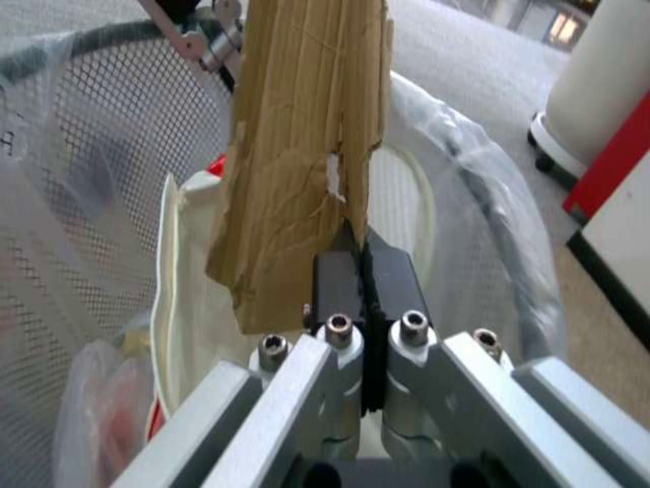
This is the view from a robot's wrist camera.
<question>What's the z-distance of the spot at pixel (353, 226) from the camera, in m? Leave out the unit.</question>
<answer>0.125</answer>
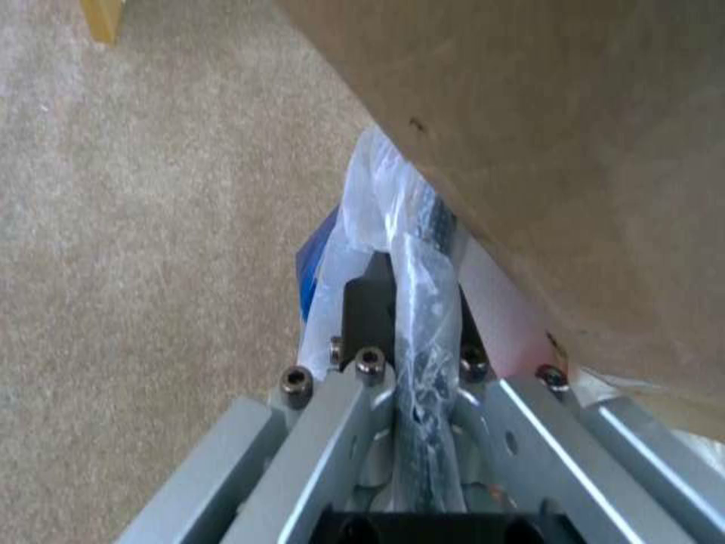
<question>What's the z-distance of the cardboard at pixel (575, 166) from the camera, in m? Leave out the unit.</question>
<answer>0.063</answer>
